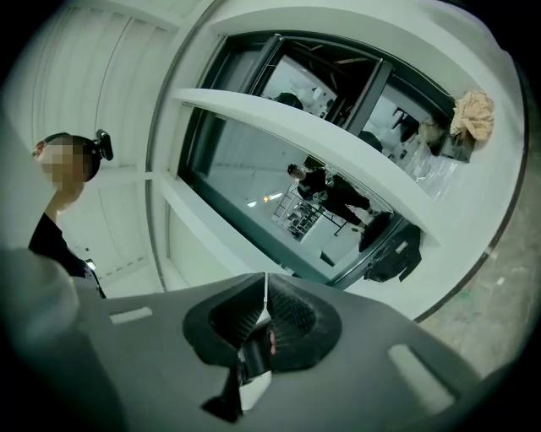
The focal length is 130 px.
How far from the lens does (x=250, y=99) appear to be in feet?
1.476

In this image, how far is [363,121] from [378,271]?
758 mm

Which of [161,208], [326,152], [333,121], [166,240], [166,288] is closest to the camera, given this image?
[326,152]

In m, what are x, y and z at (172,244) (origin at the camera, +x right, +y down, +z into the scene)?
(-1.476, 0.491, 1.606)

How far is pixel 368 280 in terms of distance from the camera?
0.568m

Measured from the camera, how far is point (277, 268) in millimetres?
816

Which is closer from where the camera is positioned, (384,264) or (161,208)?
(384,264)

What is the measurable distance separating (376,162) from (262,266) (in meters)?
0.791

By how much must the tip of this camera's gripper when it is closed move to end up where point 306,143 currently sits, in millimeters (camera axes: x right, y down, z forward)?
(157, -339, 374)

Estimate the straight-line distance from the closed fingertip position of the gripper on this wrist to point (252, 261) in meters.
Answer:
0.733

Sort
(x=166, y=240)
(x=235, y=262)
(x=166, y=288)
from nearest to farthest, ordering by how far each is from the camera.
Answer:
(x=235, y=262), (x=166, y=240), (x=166, y=288)

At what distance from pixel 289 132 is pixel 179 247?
184.7 cm

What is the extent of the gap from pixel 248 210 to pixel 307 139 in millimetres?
918

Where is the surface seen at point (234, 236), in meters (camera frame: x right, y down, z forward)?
(-0.256, 0.179, 0.883)

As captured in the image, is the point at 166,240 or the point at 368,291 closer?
the point at 368,291

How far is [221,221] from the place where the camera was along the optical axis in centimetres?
94.1

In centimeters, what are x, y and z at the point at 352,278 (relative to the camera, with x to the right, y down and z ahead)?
(54.8, 44.1, 70.2)

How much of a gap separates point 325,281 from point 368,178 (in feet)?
3.061

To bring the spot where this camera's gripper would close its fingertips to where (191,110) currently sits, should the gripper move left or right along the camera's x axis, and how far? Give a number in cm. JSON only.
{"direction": "left", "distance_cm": 66.0}

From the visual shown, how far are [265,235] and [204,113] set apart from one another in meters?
1.376

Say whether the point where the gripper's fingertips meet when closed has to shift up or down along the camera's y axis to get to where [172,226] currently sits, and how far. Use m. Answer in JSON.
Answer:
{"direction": "down", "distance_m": 0.146}

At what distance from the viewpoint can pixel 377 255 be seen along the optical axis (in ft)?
1.706

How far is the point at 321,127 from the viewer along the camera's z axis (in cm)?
37.4

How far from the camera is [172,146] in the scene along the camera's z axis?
1008 millimetres

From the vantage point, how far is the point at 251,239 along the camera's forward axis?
3.937ft

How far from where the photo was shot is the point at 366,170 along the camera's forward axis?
13.64 inches

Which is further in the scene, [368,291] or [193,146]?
[193,146]
